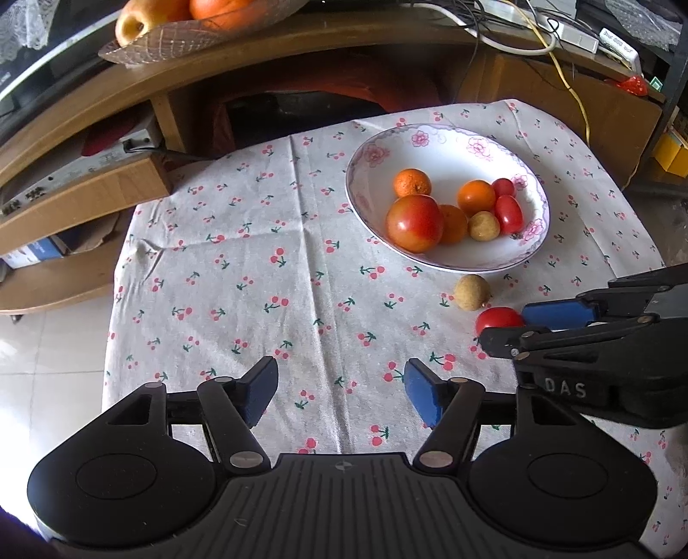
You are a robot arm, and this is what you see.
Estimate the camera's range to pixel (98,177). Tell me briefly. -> I'd estimate 0.266 meters.
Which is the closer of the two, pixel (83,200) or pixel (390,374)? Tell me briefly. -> It's pixel (390,374).
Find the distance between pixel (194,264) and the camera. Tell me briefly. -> Roughly 0.263 meters from the viewpoint.
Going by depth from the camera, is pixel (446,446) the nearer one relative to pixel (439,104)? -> Yep
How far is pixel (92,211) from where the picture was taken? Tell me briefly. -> Maybe 0.300 meters.
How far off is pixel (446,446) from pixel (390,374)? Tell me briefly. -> The distance is about 0.150 meters.
